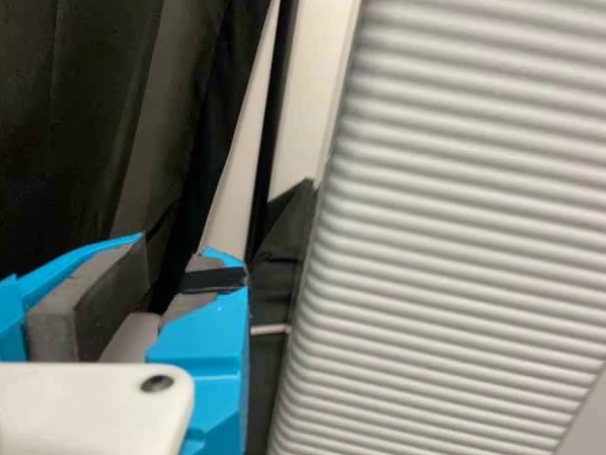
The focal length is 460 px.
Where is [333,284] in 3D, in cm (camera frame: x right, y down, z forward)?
(1.2, 2.3, 18.2)

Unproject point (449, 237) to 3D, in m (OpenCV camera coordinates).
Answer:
(0.054, 0.004, 0.169)

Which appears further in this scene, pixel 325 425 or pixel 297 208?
pixel 297 208

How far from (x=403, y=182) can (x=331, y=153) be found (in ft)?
0.093

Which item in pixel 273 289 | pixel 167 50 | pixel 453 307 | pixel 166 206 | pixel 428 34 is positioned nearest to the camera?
pixel 428 34

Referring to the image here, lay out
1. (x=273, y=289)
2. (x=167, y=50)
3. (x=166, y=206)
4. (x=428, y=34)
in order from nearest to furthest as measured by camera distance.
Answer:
(x=428, y=34), (x=273, y=289), (x=167, y=50), (x=166, y=206)

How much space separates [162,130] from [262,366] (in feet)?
1.714

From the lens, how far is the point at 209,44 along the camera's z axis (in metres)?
0.805

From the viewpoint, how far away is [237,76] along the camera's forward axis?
0.812 metres

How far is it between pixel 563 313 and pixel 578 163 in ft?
0.194

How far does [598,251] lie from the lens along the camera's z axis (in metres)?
0.166

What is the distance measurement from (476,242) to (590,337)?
0.061m

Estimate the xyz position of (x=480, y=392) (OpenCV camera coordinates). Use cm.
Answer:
(7.5, 6.9, 19.5)

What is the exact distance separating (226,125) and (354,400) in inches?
28.06

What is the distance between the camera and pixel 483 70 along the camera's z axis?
146 millimetres

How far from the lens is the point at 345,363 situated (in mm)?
197

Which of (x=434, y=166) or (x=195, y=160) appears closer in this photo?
(x=434, y=166)

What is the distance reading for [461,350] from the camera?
188 millimetres

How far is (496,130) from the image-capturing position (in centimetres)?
15.2

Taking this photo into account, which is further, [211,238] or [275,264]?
[211,238]

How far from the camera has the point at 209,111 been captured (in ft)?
2.749

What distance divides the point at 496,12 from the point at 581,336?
4.93 inches

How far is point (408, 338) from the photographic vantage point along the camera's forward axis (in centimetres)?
18.8
